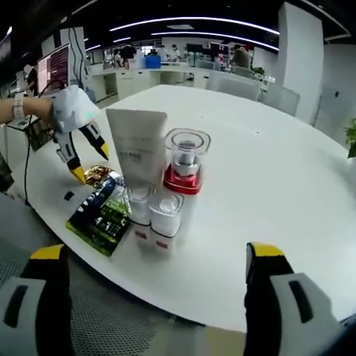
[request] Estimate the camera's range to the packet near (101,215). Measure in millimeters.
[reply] Its depth is about 246 mm.
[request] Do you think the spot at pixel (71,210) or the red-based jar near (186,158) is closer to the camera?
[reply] That would be the red-based jar near (186,158).
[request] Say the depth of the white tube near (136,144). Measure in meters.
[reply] It's 0.138 m away.
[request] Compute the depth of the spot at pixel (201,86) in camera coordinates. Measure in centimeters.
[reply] Maybe 200.7 cm.
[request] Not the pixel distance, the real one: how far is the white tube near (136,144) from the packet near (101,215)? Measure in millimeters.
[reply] Approximately 175 mm.
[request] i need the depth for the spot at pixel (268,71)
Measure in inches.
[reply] Around 128.3 in.
